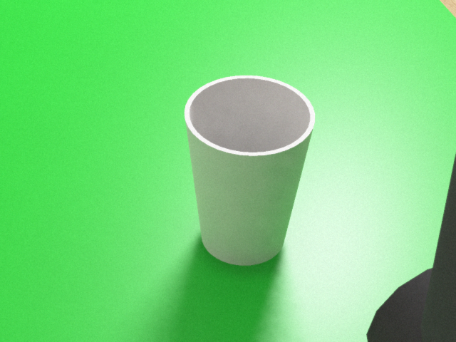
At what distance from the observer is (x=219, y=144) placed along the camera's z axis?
74.6 cm

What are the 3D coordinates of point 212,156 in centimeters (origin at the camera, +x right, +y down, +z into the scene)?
(-0.9, -0.9, 67.5)

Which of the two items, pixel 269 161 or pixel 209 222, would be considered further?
pixel 209 222

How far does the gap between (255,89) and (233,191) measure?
7.8cm

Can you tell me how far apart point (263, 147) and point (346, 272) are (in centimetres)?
10.1

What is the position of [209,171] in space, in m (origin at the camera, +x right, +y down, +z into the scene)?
(-0.012, 0.000, 0.687)

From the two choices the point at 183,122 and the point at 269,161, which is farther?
the point at 183,122

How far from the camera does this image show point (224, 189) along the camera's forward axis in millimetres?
691

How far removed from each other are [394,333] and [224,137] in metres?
0.254

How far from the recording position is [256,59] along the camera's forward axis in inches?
36.43

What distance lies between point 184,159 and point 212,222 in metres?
0.112

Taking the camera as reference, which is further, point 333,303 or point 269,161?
point 333,303

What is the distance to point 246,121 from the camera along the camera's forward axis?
29.22 inches

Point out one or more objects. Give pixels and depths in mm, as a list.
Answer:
- cup (244,181): 681 mm

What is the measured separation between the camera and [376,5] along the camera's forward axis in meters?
0.996

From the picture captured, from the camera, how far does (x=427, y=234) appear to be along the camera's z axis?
77.1 cm

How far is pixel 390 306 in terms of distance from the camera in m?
0.533

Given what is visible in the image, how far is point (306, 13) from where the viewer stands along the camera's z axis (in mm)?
981
